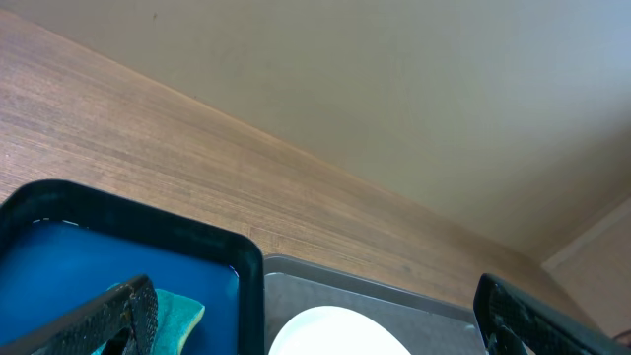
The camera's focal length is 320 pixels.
quick check: pixel (35, 332) or pixel (451, 163) closer to cam?
1: pixel (35, 332)
2: pixel (451, 163)

1

How much further from the lens than pixel (92, 325) is pixel (395, 196)?
1: 664 millimeters
2: 1070 millimeters

1

Compute the depth of pixel (128, 39) in camera coordinates.
1: 256 millimeters
2: 130 millimeters
3: 991 millimeters
4: 504 millimeters

4

Tell me how far into the scene pixel (220, 147) sits, measured from the camera.
1: 1002 millimeters
2: 488 millimeters

2

